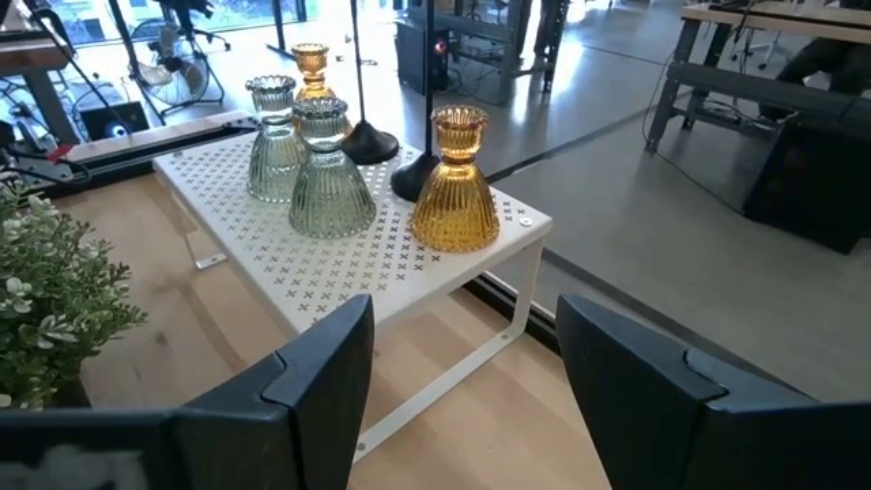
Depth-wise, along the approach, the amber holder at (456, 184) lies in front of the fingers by 21.9 cm.
